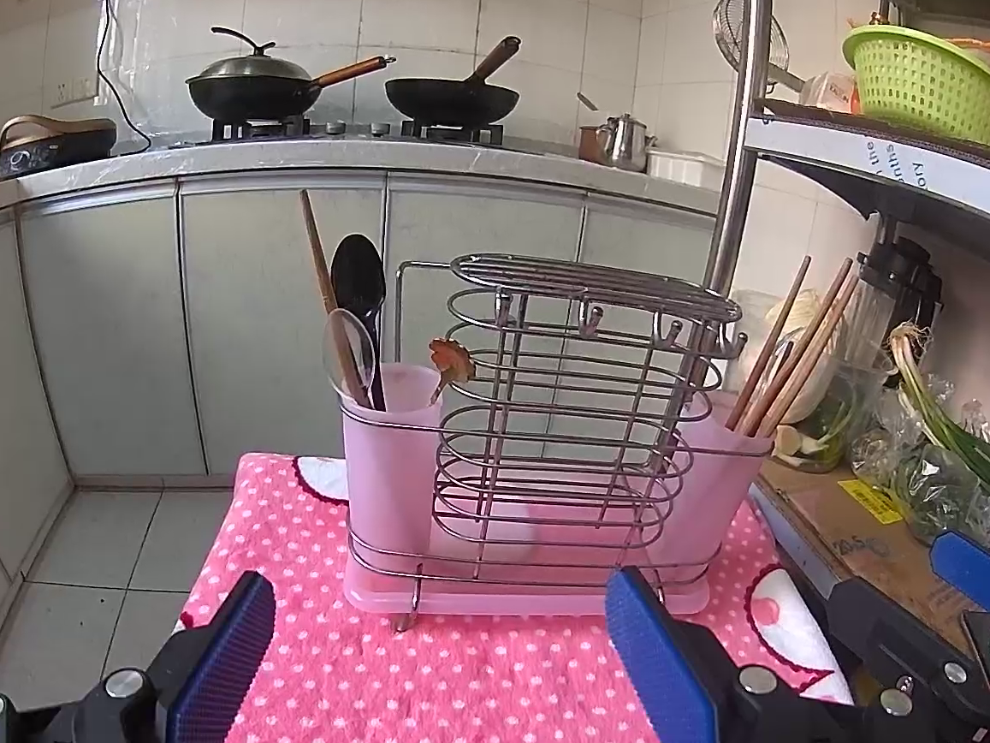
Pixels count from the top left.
<question>Put a dot at the midpoint of the wooden chopstick @ x=773, y=338 and the black ladle @ x=359, y=276: is the wooden chopstick @ x=773, y=338 to the dot's left or right?</question>
<answer>right</answer>
<question>Does a push to the left in the image carry the black ladle @ x=359, y=276 away from or toward the wooden chopstick @ x=773, y=338?</question>
<answer>away from</answer>
